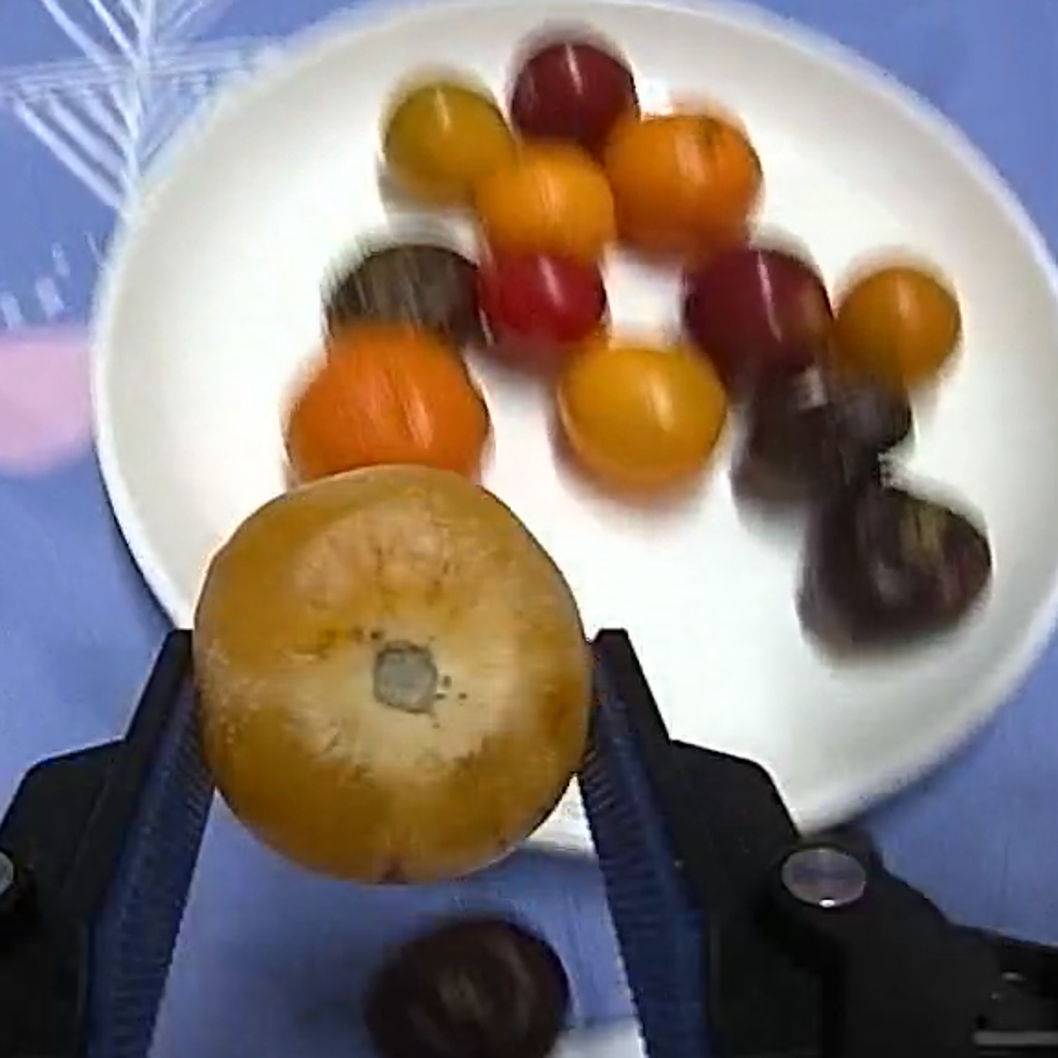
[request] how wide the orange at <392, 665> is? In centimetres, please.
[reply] roughly 3.8 cm
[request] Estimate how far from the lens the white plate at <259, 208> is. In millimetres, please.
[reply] roughly 310 mm
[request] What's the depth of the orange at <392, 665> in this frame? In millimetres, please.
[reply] roughly 101 mm
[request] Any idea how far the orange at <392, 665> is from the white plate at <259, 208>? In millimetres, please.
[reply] roughly 225 mm
